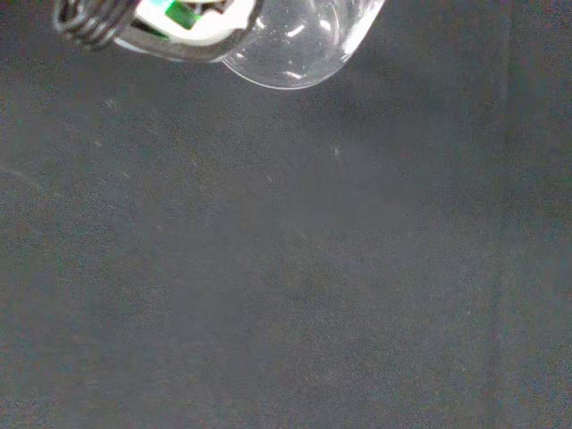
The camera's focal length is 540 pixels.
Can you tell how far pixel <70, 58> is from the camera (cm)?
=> 25.2
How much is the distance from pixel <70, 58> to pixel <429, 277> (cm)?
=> 19.5
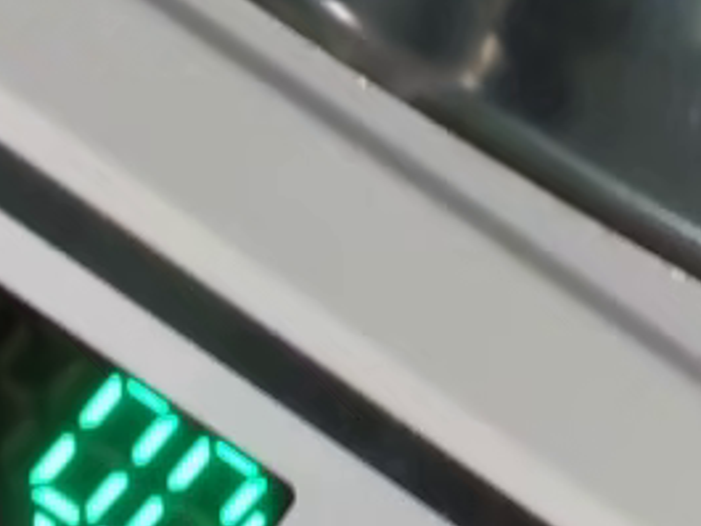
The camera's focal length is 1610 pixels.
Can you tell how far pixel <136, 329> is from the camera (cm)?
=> 17.5
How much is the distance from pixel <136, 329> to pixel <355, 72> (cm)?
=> 3.6
